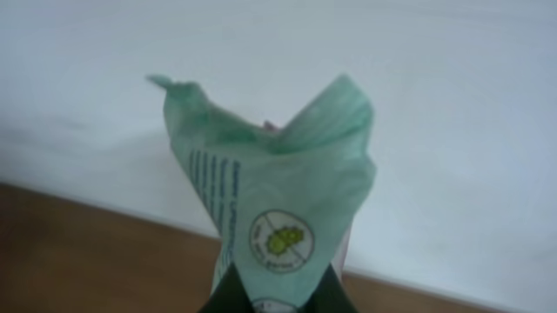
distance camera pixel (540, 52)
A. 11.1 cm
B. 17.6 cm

B

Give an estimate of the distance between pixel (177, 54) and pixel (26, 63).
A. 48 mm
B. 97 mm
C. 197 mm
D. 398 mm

C

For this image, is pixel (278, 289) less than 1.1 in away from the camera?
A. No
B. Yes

A

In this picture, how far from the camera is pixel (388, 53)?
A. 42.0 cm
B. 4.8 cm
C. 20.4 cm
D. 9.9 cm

C

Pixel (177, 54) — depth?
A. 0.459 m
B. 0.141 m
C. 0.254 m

C

